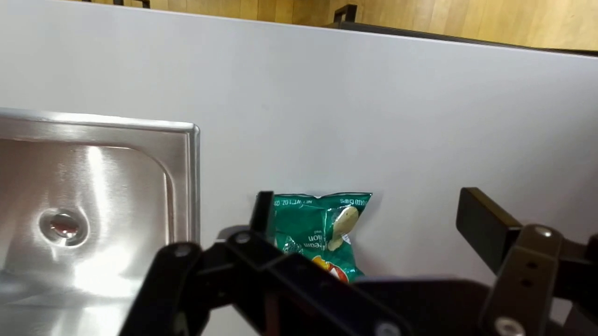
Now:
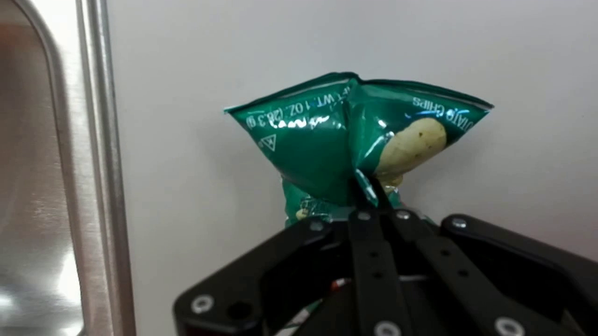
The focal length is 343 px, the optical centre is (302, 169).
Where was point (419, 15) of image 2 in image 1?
[346, 167]
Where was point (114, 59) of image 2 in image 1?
[200, 185]
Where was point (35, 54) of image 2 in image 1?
[162, 181]
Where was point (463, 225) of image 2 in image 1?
on the gripper
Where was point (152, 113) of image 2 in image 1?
[216, 209]
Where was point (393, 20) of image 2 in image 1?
[333, 169]
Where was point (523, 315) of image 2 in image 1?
on the gripper
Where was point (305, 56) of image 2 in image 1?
[291, 184]
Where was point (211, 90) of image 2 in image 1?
[245, 199]
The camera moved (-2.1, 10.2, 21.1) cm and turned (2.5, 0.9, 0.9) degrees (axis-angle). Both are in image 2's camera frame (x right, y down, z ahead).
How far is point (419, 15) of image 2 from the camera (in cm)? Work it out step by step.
In image 1: (346, 167)
Lens distortion: small
Without the rotation = (346, 167) rotated by (-2.5, -0.9, -0.9) degrees = (341, 181)
Shift in y = 181 - 15 = 166 px
Pixels from centre = 181 - 169 = 12 px
Depth = (focal length × move down - pixels from centre × move ahead) / shift = (343 × 10.2 - 12 × 21.1) / 166 = (3498.6 - 253.2) / 166 = 3245.4 / 166 = 19.6 cm
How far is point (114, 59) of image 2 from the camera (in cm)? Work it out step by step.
In image 1: (200, 185)
Lens distortion: small
Without the rotation = (200, 185) rotated by (-2.5, -0.9, -0.9) degrees = (194, 202)
Shift in y = 202 - 59 = 143 px
Pixels from centre = 202 - 169 = 33 px
Depth = (focal length × move down - pixels from centre × move ahead) / shift = (343 × 10.2 - 33 × 21.1) / 143 = (3498.6 - 696.3) / 143 = 2802.3 / 143 = 19.6 cm
